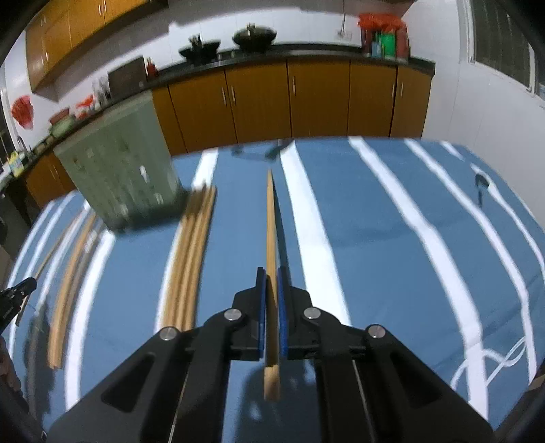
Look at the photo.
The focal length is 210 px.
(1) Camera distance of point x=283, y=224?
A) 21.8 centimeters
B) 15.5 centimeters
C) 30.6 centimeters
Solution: A
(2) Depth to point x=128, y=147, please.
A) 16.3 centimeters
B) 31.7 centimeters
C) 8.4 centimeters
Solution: A
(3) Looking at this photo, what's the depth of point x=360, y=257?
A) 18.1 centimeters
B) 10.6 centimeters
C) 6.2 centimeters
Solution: A
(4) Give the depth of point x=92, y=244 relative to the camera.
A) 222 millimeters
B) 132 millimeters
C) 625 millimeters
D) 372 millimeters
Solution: A
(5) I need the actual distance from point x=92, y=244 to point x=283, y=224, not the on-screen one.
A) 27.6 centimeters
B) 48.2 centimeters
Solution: A
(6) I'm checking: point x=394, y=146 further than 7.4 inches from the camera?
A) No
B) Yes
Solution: B
